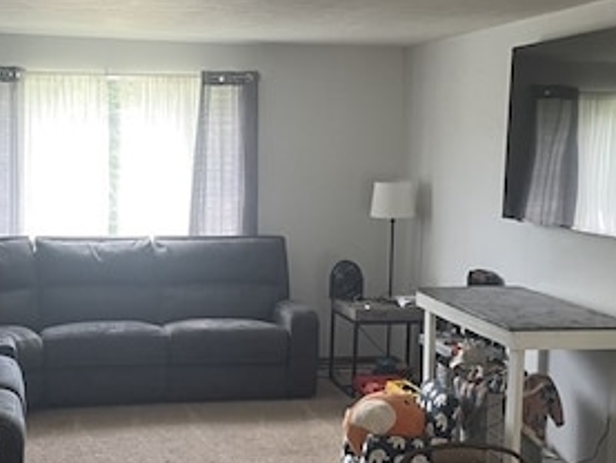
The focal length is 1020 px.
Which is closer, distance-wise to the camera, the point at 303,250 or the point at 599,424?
the point at 599,424

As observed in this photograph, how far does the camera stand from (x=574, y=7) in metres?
4.98

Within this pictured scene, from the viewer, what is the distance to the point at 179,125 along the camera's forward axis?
280 inches

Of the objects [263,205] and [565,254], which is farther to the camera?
[263,205]

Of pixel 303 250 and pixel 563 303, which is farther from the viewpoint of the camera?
pixel 303 250

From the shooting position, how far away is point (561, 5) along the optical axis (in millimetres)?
4898

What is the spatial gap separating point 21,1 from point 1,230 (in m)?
2.19

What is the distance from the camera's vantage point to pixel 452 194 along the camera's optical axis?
21.5 ft

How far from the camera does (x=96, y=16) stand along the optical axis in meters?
5.63

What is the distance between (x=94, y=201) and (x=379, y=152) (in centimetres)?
209

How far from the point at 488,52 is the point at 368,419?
98.4 inches

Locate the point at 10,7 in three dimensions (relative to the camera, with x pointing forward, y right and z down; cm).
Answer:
(534, -157, -117)

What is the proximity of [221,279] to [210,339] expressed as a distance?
70 cm

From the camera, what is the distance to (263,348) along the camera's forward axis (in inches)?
251

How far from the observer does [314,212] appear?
7415mm

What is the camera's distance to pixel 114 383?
245 inches

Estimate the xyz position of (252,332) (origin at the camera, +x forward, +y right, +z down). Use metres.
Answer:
(6.38, -0.35, 0.64)

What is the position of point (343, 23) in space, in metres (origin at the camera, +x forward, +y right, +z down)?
(5.73, 0.20, -1.16)

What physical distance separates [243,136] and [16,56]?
163cm

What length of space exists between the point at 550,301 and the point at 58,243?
335cm

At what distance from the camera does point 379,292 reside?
24.7 feet
